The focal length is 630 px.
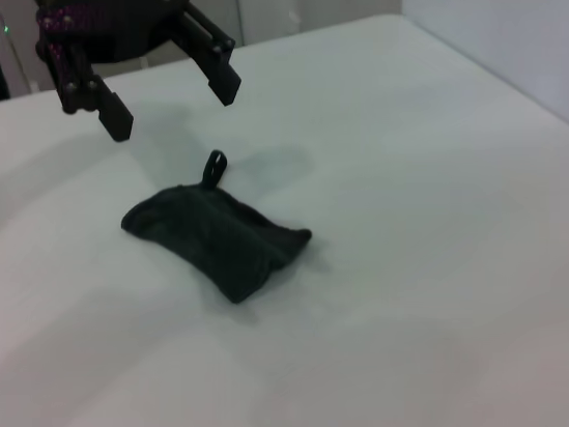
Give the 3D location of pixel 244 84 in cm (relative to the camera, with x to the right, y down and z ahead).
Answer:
(-4.4, -14.0, 67.6)

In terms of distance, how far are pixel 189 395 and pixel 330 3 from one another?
1080 mm

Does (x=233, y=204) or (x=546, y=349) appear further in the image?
(x=233, y=204)

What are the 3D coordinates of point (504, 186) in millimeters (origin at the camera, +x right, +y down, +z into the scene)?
(180, -23, 518)

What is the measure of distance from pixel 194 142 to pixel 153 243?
0.141 m

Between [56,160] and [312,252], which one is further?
[56,160]

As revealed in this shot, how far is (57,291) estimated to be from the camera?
45.9 centimetres

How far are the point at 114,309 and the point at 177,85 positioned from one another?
0.321 metres

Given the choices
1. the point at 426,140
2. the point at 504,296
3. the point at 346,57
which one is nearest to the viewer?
the point at 504,296

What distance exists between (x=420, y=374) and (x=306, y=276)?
0.109 metres

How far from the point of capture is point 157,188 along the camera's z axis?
0.548 m

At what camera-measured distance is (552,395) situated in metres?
0.370

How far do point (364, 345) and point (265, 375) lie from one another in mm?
66

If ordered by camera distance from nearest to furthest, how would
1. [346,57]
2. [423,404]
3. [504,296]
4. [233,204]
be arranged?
[423,404]
[504,296]
[233,204]
[346,57]

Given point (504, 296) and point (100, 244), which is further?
point (100, 244)

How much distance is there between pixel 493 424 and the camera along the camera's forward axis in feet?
1.177

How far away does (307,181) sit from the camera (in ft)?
1.768

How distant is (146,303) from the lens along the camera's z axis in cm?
44.5

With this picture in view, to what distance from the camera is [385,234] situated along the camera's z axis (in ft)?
1.582

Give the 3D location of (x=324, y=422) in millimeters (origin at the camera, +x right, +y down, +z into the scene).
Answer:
(23, 121, 365)

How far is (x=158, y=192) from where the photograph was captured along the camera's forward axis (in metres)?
0.545

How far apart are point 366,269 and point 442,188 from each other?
0.115 m

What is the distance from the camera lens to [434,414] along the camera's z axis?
0.365 meters
